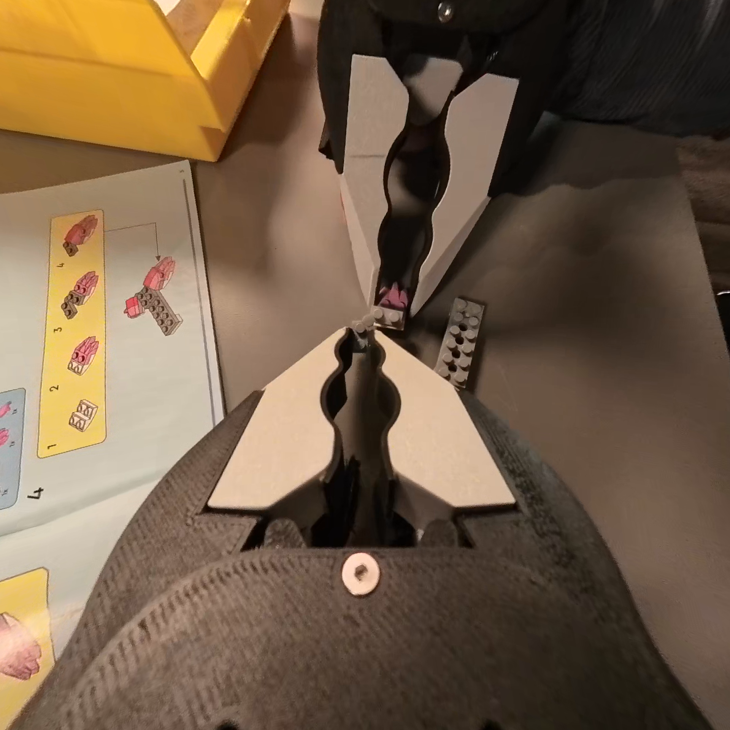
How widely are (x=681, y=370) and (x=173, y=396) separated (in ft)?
0.854

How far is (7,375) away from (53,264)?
0.212 feet

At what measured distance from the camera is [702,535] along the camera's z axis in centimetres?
13.5

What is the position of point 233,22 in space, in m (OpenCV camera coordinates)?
(-0.071, -0.186, 0.166)

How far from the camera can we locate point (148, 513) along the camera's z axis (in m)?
0.062

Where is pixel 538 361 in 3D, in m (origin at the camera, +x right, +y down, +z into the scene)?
(0.091, -0.002, 0.161)

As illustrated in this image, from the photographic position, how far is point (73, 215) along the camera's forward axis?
0.601 ft

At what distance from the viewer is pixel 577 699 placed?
3.9 centimetres

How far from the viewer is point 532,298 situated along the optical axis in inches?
6.85

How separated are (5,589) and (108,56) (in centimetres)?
22.6

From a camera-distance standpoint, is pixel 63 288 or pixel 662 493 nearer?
pixel 662 493

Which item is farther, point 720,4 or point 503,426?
point 720,4

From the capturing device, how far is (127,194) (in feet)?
0.621

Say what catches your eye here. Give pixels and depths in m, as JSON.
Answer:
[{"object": "yellow box", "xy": [118, 71], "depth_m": 0.153}]

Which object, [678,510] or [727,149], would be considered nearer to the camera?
[678,510]

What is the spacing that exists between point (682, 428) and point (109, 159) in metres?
0.365

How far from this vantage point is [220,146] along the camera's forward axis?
0.197 metres

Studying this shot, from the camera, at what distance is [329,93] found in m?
0.124
